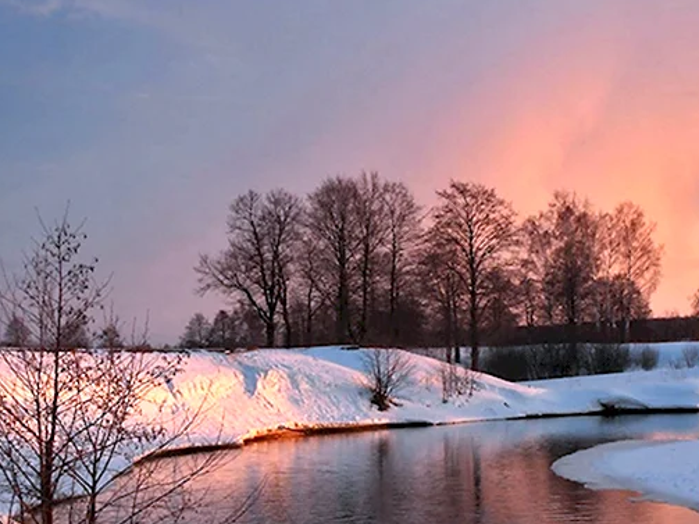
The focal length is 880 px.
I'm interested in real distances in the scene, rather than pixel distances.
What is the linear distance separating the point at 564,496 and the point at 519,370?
109ft

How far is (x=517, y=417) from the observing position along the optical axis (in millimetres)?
38789

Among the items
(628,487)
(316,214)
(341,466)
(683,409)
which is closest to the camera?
(628,487)

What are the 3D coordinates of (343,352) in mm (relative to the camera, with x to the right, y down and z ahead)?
(-242, 4120, 39803)

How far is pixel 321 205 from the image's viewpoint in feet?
165

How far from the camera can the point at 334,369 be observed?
37940 mm

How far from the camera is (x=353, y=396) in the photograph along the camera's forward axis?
3676 cm

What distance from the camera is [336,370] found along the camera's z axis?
37874 mm

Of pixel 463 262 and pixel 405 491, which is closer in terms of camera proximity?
pixel 405 491

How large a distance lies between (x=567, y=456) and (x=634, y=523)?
32.0 ft

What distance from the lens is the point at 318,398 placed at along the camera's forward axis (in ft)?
118

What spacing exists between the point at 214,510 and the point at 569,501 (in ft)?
22.0

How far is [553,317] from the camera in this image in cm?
5657

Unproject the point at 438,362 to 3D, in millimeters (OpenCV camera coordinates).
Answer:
(4159, 4685, 40828)

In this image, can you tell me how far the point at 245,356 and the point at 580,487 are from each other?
2054cm

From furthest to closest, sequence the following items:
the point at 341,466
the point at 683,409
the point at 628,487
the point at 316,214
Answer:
1. the point at 316,214
2. the point at 683,409
3. the point at 341,466
4. the point at 628,487

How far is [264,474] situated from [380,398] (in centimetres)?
1633

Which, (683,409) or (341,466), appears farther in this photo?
(683,409)

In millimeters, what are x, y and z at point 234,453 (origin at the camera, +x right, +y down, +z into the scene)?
(-3496, 5833, 26518)

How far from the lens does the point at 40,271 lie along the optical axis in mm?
7868

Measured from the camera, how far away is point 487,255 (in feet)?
156

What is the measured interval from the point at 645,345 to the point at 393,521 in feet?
136

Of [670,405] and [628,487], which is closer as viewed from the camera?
[628,487]
